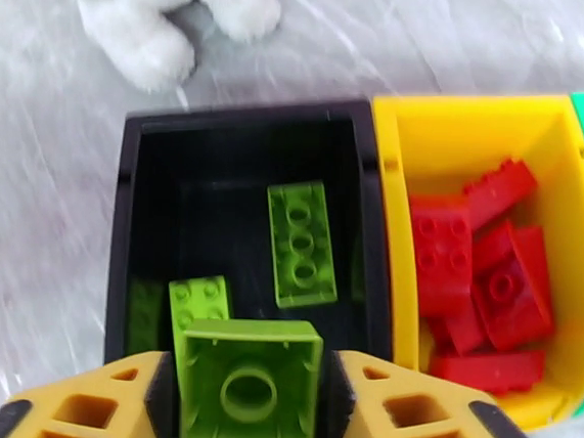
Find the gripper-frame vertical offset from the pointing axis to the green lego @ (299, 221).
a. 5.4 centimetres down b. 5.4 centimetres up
a. 5.4 centimetres down
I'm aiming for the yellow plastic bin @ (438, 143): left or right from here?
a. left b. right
b. right
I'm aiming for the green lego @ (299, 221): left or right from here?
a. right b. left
a. right
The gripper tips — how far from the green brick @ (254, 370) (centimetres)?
0.2 centimetres
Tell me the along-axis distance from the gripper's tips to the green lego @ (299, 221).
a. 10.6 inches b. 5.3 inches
b. 5.3 inches
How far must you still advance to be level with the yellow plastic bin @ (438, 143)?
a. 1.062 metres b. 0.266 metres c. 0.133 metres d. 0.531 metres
c. 0.133 metres
